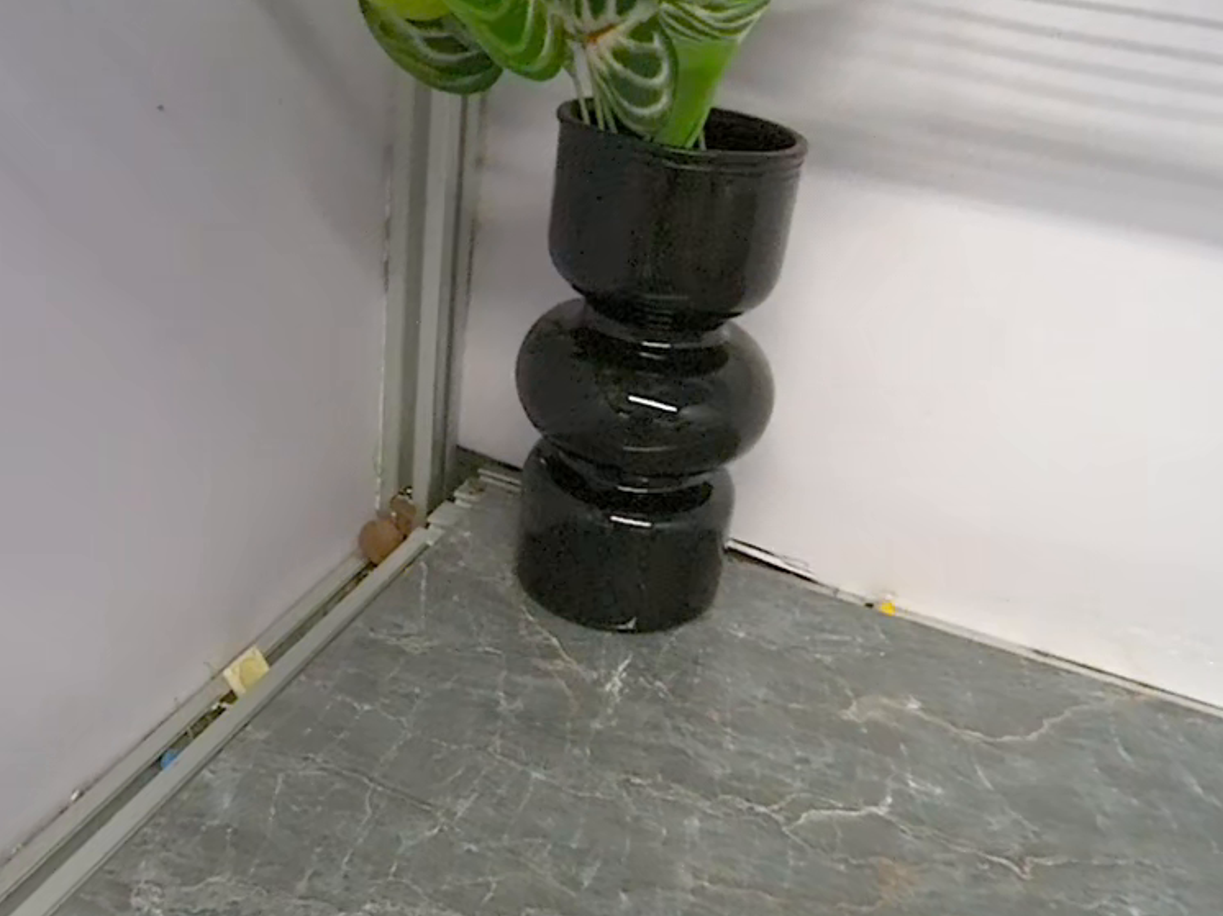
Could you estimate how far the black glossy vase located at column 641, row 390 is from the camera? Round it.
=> 0.41m
